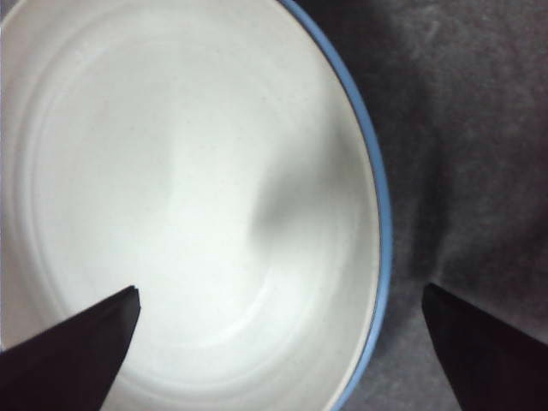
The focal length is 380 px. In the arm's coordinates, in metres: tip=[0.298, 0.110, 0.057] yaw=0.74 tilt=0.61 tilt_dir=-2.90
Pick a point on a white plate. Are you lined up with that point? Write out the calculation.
White plate: at (187, 163)
Going straight down, the gripper lands at: (319, 278)
Offset right in the image ≈ -0.064 m
Offset up in the image ≈ 0.043 m
Image right, in the arm's axes = (cos(yaw), sin(yaw)) = (cos(0.74), sin(0.74)) = (0.738, 0.674)
Image up, in the arm's axes = (-sin(yaw), cos(yaw)) = (-0.674, 0.738)
Move = offset right * image right + offset up * image up = -0.064 * (0.738, 0.674) + 0.043 * (-0.674, 0.738) = (-0.076, -0.011) m
Target = tip + move = (0.298, 0.110) + (-0.076, -0.011) = (0.222, 0.099) m
Distance to move = sqrt((-0.076)^2 + (-0.011)^2) = 0.077 m
Lined up (within 0.02 m)? 0.077 >= 0.02, so no
